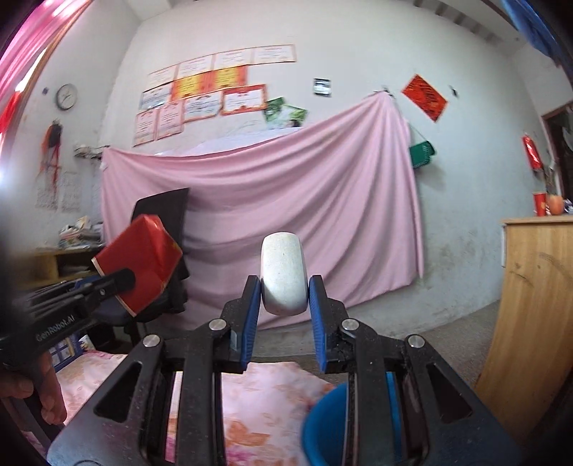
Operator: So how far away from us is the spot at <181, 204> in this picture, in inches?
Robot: 38.5 inches.
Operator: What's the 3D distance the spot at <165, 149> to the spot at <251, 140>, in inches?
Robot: 22.0 inches.
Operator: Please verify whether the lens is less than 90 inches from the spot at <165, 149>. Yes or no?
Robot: Yes.
